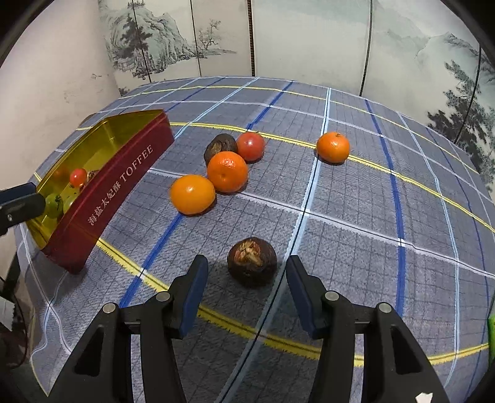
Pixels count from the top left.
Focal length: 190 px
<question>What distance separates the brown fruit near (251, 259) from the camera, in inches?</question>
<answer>4.6</answer>
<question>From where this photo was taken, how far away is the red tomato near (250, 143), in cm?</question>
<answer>19.2</answer>
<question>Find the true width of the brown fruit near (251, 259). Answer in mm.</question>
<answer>33</answer>
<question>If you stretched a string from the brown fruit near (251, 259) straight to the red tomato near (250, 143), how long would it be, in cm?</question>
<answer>12.6</answer>
